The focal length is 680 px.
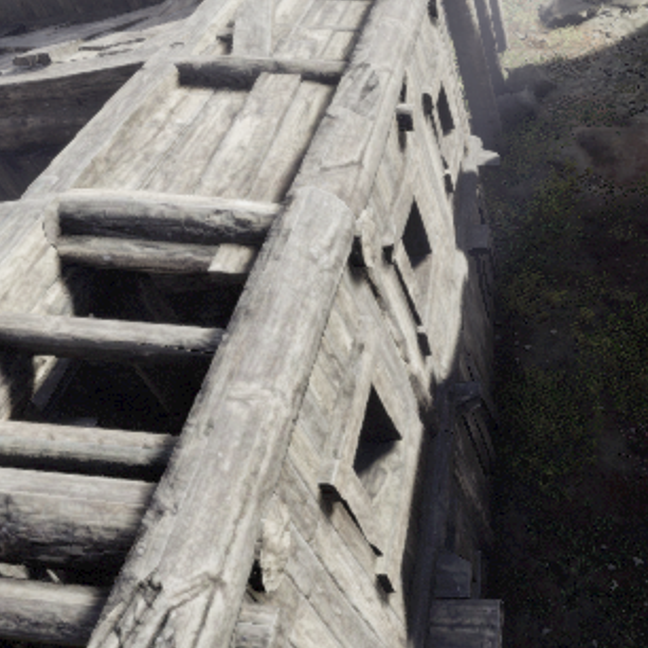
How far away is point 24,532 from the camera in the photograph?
3.82 meters

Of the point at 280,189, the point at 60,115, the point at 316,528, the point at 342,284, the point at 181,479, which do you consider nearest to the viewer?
the point at 181,479

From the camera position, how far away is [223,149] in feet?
19.4

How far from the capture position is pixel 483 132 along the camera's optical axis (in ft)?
43.5

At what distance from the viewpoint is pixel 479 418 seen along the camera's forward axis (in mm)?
8247

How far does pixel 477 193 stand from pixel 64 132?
17.9 ft

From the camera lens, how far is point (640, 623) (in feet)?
24.8

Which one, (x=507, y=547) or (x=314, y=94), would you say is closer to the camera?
(x=314, y=94)

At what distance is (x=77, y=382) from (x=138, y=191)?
7183 millimetres

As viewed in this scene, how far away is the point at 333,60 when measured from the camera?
6.86m

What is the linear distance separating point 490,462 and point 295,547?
17.0 ft

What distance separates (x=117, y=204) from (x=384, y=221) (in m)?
2.05

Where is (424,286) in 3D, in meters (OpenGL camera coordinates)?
(1.02, 0.38, -6.75)

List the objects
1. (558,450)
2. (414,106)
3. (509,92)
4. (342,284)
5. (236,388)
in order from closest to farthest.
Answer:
(236,388), (342,284), (414,106), (558,450), (509,92)

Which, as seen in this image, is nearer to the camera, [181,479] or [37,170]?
[181,479]

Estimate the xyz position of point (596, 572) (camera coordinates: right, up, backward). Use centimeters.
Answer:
(317, -283, -801)

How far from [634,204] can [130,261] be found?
389 inches

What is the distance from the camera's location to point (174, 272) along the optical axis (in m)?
5.37

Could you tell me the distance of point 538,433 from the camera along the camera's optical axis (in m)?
9.17

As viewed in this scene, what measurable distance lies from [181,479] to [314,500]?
1.08 meters

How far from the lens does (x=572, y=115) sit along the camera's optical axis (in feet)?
46.0

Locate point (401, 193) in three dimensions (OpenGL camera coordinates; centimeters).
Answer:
(70, 117, -598)
